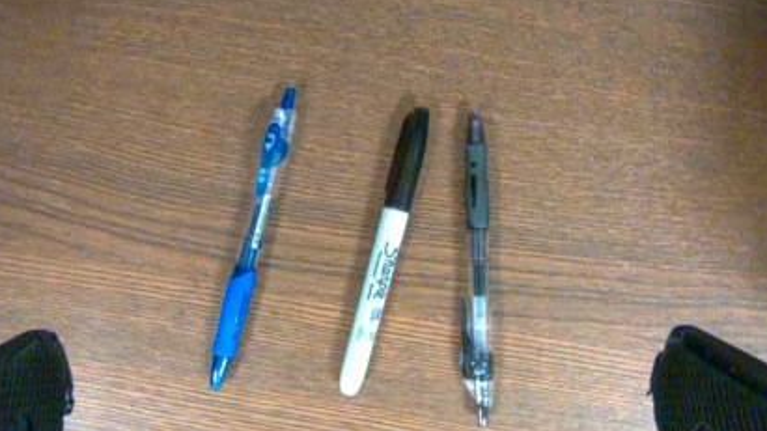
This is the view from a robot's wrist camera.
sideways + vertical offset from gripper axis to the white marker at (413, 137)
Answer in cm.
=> right: 2.0 cm; down: 5.0 cm
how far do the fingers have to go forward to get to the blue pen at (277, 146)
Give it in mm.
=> 185 mm
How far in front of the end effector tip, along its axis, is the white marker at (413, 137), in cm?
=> 19.0 cm
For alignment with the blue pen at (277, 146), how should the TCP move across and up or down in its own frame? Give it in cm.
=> left: 4.3 cm; down: 5.3 cm
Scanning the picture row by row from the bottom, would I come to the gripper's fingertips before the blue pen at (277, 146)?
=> yes
